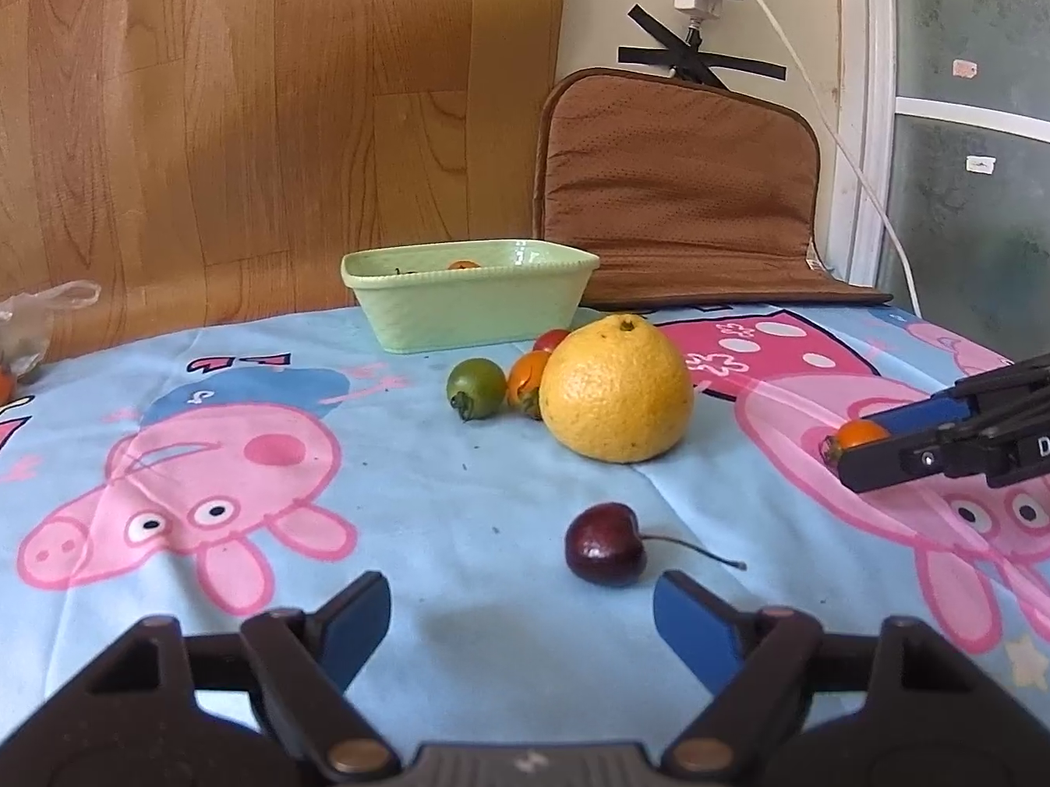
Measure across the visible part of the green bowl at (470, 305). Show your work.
Physical size ≈ 15.3 cm
Edge pixels: (359, 304), (587, 283)
Size in the image = √((587 - 359)² + (304 - 283)²) = 229 px
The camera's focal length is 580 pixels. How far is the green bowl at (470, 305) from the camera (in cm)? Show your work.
Distance = focal length · physical size / size in the image = 580 · 15.3 / 229 = 38.8 cm
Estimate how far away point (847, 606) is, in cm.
17.3
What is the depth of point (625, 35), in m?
0.50
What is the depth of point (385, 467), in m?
0.25
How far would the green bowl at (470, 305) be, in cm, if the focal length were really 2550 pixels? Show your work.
Distance = focal length · physical size / size in the image = 2550 · 15.3 / 229 = 170.4 cm
